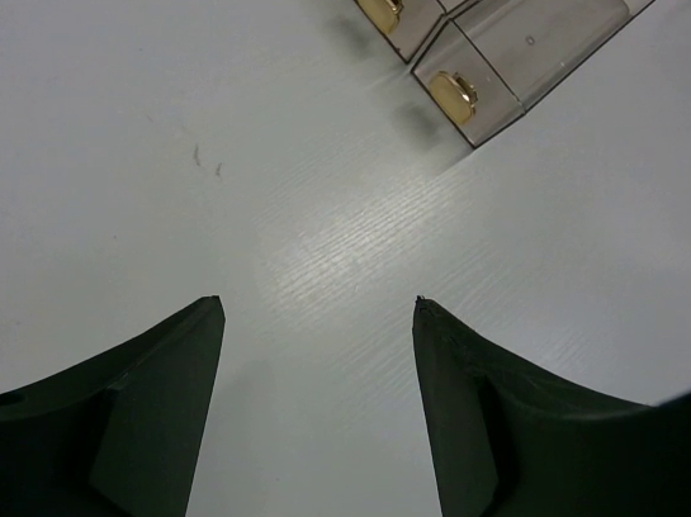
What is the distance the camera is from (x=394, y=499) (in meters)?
0.319

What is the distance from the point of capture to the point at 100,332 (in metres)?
0.291

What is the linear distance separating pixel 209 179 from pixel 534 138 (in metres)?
0.252

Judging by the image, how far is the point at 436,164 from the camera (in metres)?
0.367

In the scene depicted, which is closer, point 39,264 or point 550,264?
point 39,264

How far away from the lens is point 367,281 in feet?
1.108

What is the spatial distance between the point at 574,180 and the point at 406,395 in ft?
0.718

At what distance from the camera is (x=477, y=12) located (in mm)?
399

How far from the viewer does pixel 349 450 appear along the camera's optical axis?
317 mm

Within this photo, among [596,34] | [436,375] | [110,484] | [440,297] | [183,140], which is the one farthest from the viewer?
[596,34]

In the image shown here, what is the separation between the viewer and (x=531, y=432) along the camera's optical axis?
62 mm

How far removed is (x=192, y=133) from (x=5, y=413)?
0.932ft

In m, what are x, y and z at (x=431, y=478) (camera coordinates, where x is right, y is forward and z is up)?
(0.056, 0.327, -0.144)

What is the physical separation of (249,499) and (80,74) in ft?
0.941

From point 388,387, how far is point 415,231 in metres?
0.109

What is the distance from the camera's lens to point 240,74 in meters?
0.339

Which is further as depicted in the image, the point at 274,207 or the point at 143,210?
the point at 274,207

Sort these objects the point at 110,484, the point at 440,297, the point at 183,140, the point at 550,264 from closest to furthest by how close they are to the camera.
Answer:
the point at 110,484 < the point at 183,140 < the point at 440,297 < the point at 550,264

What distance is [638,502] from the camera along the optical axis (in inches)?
1.84

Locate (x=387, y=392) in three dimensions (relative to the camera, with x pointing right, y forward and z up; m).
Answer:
(0.027, 0.329, -0.088)

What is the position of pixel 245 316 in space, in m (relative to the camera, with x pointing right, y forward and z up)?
(-0.063, 0.314, -0.036)

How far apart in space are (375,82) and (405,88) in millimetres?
23

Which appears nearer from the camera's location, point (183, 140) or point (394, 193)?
point (183, 140)
